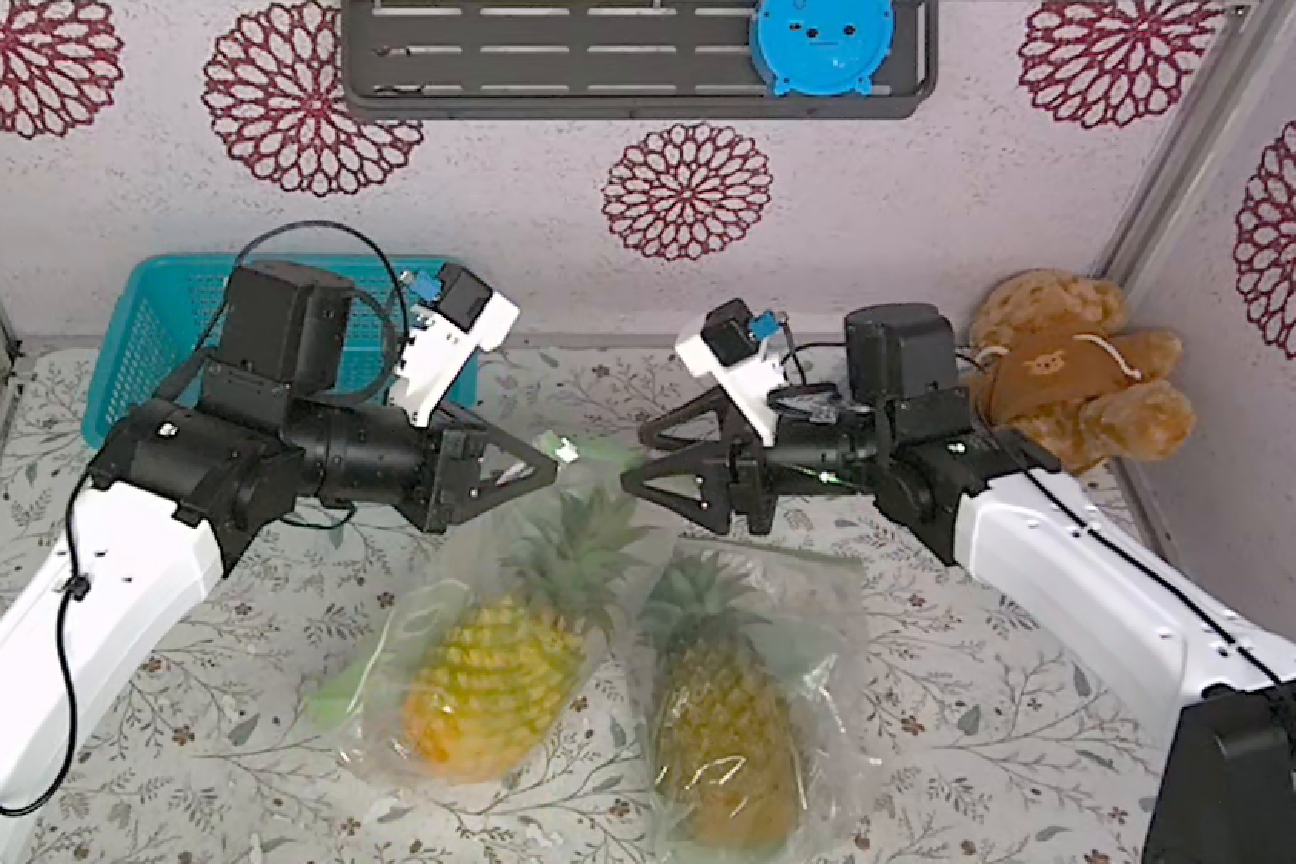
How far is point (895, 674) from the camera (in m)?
0.988
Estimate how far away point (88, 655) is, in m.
0.479
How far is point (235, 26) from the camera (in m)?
1.002
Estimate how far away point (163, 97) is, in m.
1.054
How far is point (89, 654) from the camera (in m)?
0.480
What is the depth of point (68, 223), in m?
1.155
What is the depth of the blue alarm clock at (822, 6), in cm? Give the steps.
Opposite edges: (755, 6), (890, 6)
Physical span ~ 10.5 cm
Span in pixels = 890 - 755 = 135 px
Focal length ~ 1140 px
Distance = focal length * physical span / span in pixels = 1140 * 10.5 / 135 = 88.7 cm
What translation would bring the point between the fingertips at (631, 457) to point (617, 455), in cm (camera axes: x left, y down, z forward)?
1.2, -0.1, -2.1
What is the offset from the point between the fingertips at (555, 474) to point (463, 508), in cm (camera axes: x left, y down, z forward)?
5.6, 1.9, -4.4
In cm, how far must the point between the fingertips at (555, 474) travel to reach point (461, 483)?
9.4
